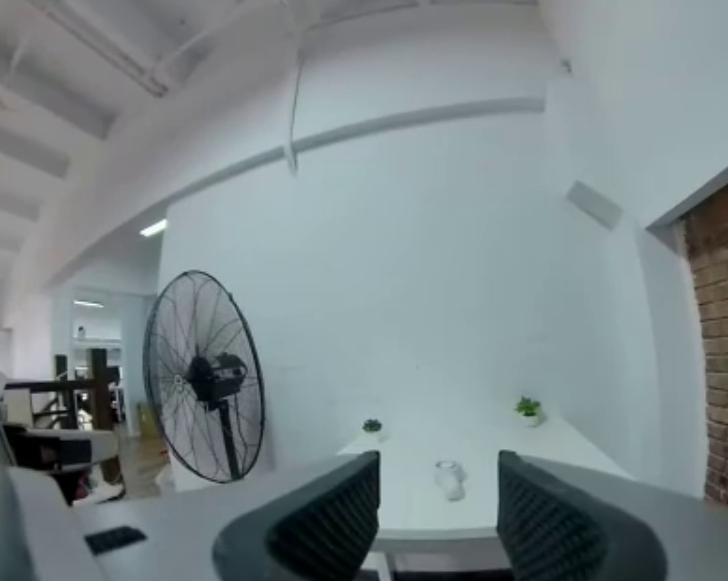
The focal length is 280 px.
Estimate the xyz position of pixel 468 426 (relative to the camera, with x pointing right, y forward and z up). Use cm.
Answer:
(35.6, 89.9, -49.3)

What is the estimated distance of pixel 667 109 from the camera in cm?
43.9

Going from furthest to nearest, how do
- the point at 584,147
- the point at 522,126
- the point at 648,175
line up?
the point at 522,126 → the point at 584,147 → the point at 648,175

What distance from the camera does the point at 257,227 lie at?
4.536 ft

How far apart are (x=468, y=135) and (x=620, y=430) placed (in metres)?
1.360

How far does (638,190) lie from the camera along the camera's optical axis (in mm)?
648

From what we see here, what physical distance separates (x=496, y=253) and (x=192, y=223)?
62.79 inches

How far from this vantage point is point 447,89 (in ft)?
3.647

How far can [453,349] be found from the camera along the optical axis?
96.9 centimetres

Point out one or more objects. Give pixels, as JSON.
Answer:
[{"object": "small glass", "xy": [447, 480]}]

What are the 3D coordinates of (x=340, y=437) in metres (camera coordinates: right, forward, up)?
(-0.114, 1.063, -0.577)

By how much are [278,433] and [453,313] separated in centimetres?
89.8

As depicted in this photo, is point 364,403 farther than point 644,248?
Yes

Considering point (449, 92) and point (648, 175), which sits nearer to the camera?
point (648, 175)

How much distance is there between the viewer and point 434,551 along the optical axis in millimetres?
369

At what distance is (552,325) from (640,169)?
0.641 m

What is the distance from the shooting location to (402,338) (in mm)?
1044

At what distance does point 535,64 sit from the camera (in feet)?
3.243
